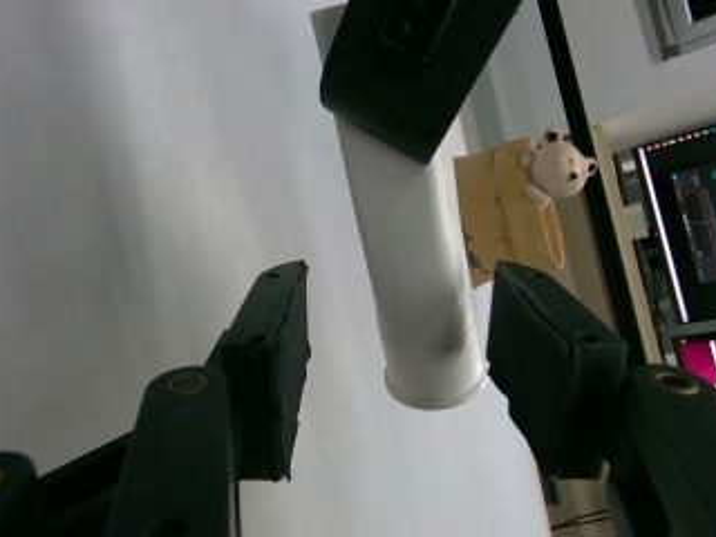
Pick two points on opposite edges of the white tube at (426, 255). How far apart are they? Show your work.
Real size ≈ 2.1 cm
Edges: (368, 267), (464, 248)
Apparent size = √((464 - 368)² + (267 - 248)²) = 98 px
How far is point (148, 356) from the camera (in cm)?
12.4
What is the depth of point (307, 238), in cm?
19.8
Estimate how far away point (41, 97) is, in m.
0.115
